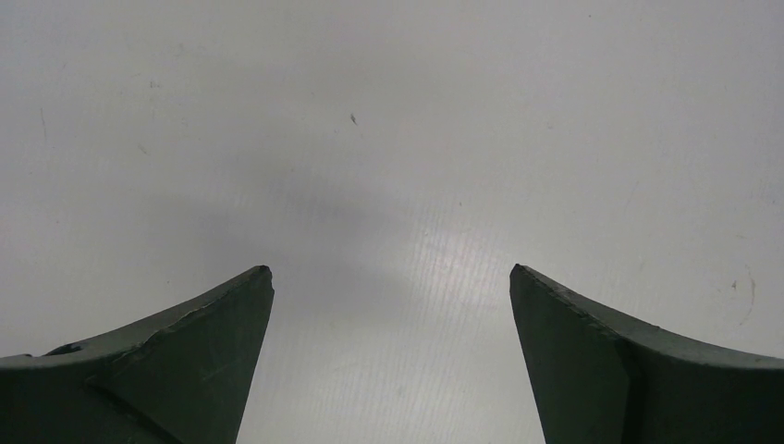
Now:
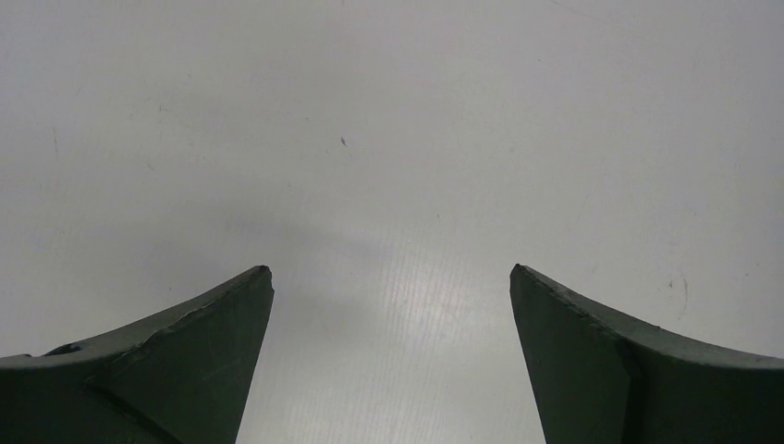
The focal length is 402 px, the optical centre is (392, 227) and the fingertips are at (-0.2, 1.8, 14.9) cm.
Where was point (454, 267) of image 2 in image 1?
[477, 262]
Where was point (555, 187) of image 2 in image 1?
[600, 170]
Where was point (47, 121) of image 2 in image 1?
[33, 101]
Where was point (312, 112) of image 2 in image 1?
[318, 86]
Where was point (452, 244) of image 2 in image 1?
[476, 236]
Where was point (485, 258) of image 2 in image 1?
[514, 252]
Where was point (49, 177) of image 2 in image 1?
[40, 162]
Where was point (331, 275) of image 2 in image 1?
[342, 266]
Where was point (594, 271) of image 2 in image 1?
[641, 267]
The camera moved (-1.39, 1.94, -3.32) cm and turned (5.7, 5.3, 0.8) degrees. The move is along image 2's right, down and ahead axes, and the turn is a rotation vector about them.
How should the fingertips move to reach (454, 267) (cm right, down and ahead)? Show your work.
Match in image 1: (477, 262)
Lens distortion: small
With the camera's turn undone = (477, 262) rotated by (-5.7, -5.3, -0.8) degrees = (440, 301)
Shift in y = 301 - 267 = 34 px
Pixels from centre = 301 - 227 = 74 px
Depth = (focal length × move down - pixels from centre × move ahead) / shift = (402 × 1.94 - 74 × (-3.32)) / 34 = (779.88 - (-245.68)) / 34 = 1025.56 / 34 = 30.2 cm
Right of the camera = (x - centre x) × depth / focal length = (454 - 392) × 30.2 / 402 = 4.7 cm
Down from the camera = (y - centre y) × depth / focal length = (267 - 227) × 30.2 / 402 = 3.0 cm
From the fingertips = (right, down, depth) - fingertips = (4.7, 3.0, 30.2) - (-0.2, 1.8, 14.9) = (4.9, 1.2, 15.3) cm
Between the fingers? no
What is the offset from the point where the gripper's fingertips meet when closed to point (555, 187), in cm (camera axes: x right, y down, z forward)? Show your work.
Match in image 1: (600, 170)
Lens distortion: small
With the camera's turn undone = (600, 170) rotated by (-5.7, -5.3, -0.8) degrees = (553, 209)
Shift in y = 209 - 187 = 22 px
Pixels from centre = 209 - 227 = -18 px
Depth = (focal length × move down - pixels from centre × move ahead) / shift = (402 × 1.94 - (-18) × (-3.32)) / 22 = (779.88 - 59.76) / 22 = 720.12 / 22 = 32.7 cm
Right of the camera = (x - centre x) × depth / focal length = (555 - 392) × 32.7 / 402 = 13.3 cm
Down from the camera = (y - centre y) × depth / focal length = (187 - 227) × 32.7 / 402 = -3.3 cm
From the fingertips = (right, down, depth) - fingertips = (13.3, -3.3, 32.7) - (-0.2, 1.8, 14.9) = (13.5, -5.1, 17.8) cm
Between the fingers? no
